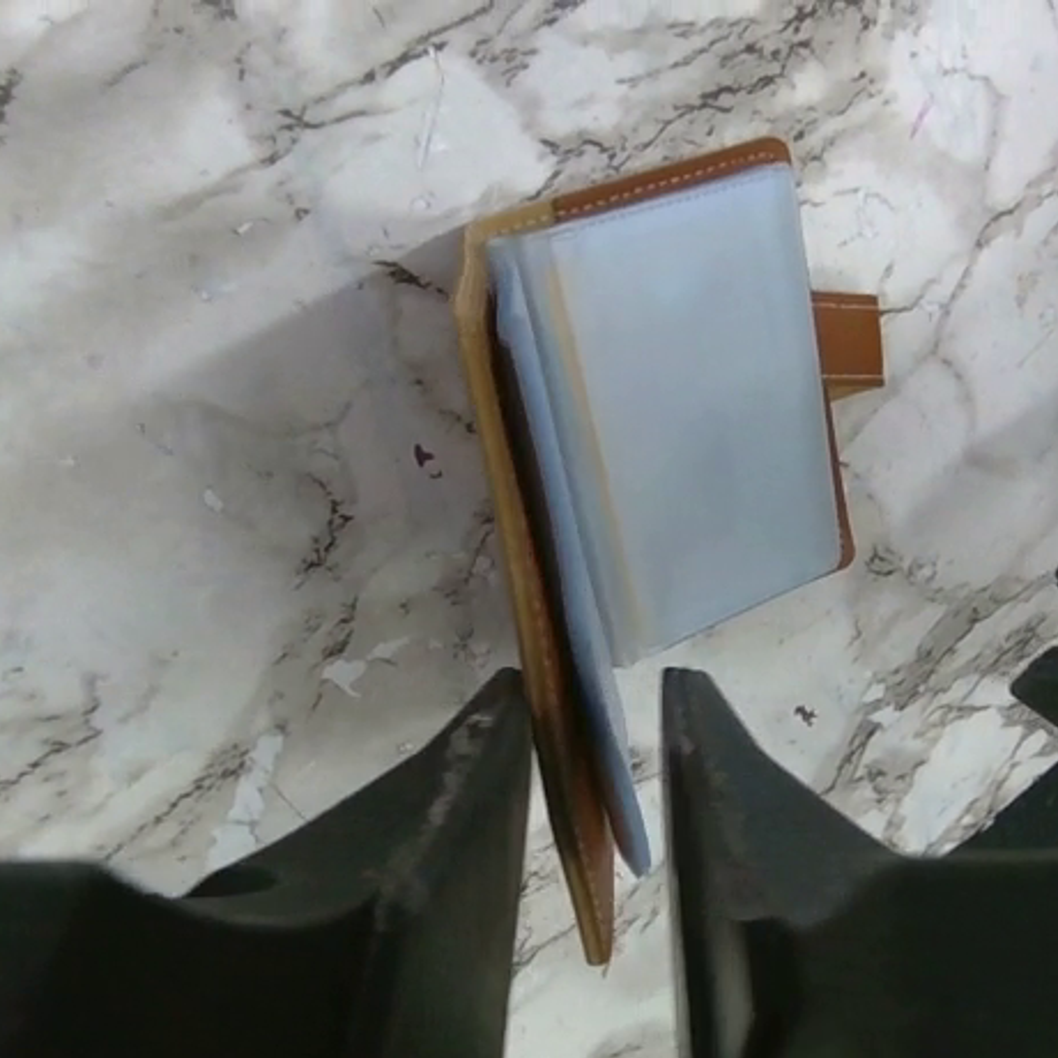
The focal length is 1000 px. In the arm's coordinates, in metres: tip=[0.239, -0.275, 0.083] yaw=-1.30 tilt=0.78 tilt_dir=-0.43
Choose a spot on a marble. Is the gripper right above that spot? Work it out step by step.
Marble: pixel (83, 569)
Spot straight below the gripper: (590, 680)
Gap right in the picture ≈ -0.062 m
Gap up in the picture ≈ 0.011 m
Picture right, in the arm's axes = (cos(yaw), sin(yaw)) = (cos(-1.30), sin(-1.30)) = (0.267, -0.964)
Picture up, in the arm's axes = (-sin(yaw), cos(yaw)) = (0.964, 0.267)
Move = gap right × picture right + gap up × picture up = -0.062 × (0.267, -0.964) + 0.011 × (0.964, 0.267) = (-0.006, 0.063) m
New position = tip + move = (0.239, -0.275) + (-0.006, 0.063) = (0.233, -0.212) m
Length of the move = √((-0.006)² + 0.063²) = 0.063 m
Lined up (within 0.02 m)? 0.063 ≥ 0.02, so no
